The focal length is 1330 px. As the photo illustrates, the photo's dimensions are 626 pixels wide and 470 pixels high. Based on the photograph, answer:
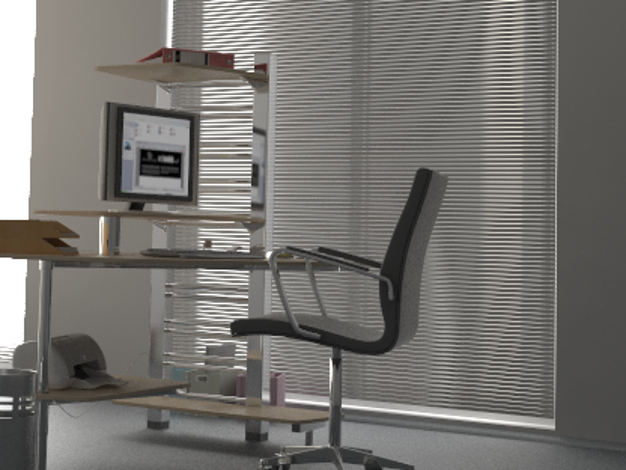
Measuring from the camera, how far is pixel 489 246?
236 inches

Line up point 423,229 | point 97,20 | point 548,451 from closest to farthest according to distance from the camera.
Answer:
point 423,229
point 548,451
point 97,20

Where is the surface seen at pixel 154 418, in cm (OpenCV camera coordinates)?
(-67, 77, 564)

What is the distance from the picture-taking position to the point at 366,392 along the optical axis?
6.24 meters

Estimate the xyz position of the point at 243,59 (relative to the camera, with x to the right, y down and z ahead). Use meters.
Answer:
(-0.34, -0.86, 6.55)

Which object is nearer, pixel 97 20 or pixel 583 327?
pixel 583 327

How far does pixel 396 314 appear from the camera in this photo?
431 centimetres

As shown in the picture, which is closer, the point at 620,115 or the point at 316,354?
the point at 620,115

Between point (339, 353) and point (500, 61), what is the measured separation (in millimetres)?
1974

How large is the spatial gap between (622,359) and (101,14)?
308 centimetres

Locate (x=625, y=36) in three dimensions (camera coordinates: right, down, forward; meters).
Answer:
(1.29, -0.83, 5.69)

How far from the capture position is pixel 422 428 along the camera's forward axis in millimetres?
6022

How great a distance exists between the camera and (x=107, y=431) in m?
5.50

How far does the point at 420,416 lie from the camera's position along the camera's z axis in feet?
19.9

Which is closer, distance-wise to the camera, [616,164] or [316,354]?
[616,164]

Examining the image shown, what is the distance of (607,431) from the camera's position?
5716 millimetres

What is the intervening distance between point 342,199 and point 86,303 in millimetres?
1494

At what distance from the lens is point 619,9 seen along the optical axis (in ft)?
18.7

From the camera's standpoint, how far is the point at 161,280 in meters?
5.64

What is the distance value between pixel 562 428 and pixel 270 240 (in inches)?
57.6

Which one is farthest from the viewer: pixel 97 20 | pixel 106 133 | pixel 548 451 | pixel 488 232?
pixel 97 20

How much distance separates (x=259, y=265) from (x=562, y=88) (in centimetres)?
168

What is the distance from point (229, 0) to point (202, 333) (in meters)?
1.86
